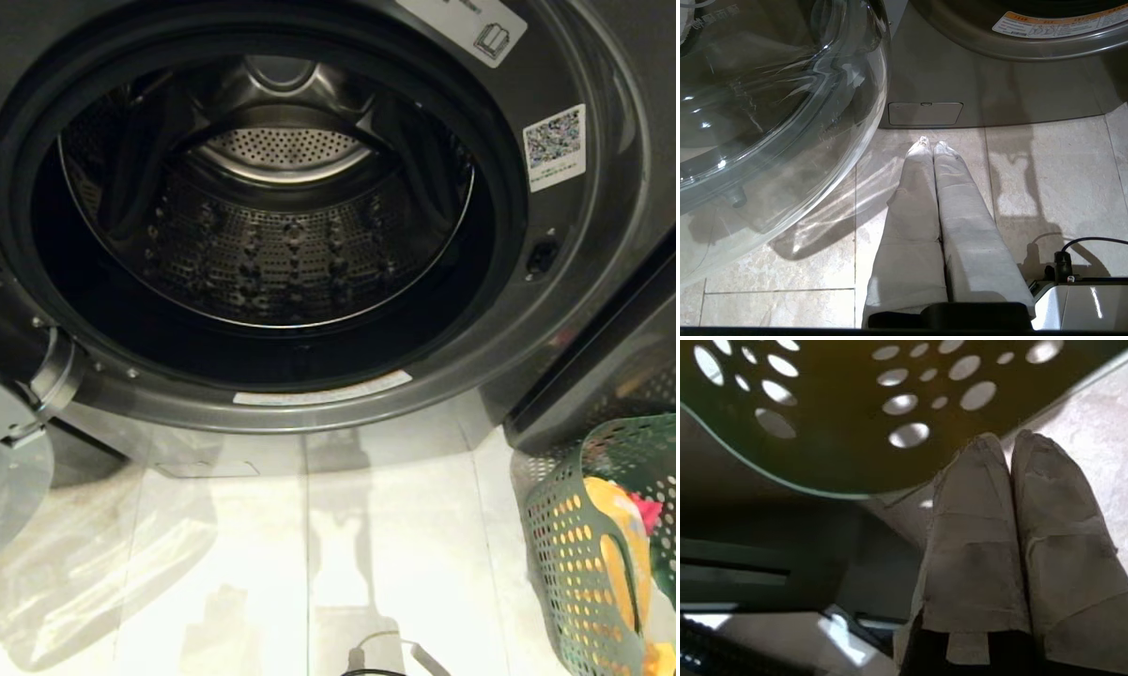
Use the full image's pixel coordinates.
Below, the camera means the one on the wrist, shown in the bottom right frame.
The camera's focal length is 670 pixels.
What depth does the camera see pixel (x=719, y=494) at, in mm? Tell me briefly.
The range from the camera to pixel (x=719, y=494) is 655mm.
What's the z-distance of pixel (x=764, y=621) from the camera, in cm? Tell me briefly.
Measured from the camera, pixel (x=764, y=621) is 46.3cm away.
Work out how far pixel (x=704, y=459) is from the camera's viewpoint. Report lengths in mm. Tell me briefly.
Pixel (x=704, y=459) sits 633mm from the camera.
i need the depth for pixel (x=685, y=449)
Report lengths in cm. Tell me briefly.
Along the camera's viewing axis, pixel (x=685, y=449) is 62.5cm out.
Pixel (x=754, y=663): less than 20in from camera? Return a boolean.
True
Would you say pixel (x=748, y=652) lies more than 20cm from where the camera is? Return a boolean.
True
